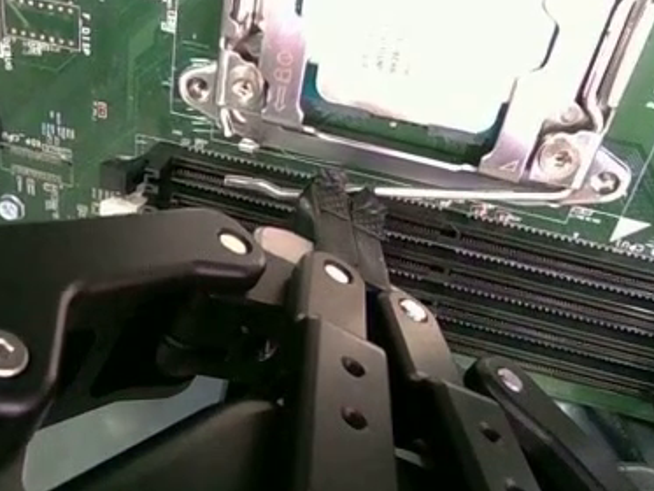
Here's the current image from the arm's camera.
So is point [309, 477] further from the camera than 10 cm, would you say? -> no
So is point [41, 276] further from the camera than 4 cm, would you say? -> yes
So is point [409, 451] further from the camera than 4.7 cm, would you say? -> yes
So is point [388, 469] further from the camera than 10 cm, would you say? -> no
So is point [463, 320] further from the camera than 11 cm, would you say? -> yes
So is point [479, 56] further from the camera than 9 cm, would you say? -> yes
